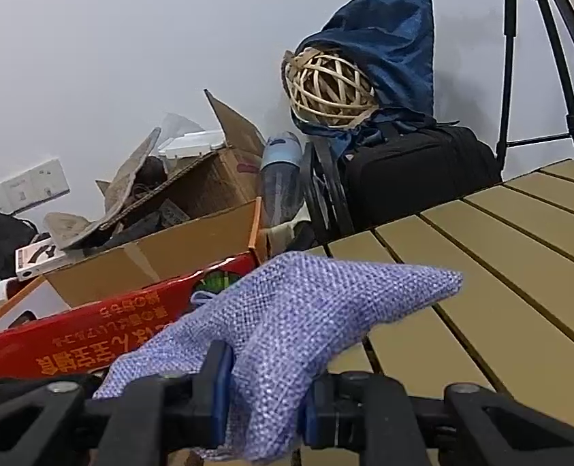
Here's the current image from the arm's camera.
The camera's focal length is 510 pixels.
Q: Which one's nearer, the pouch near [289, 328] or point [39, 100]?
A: pouch near [289, 328]
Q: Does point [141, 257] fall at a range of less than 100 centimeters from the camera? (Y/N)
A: Y
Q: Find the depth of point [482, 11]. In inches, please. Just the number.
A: 44.9
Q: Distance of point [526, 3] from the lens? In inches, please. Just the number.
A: 44.4
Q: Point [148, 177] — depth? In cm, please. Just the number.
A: 88.9
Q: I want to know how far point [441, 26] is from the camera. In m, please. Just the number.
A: 1.147
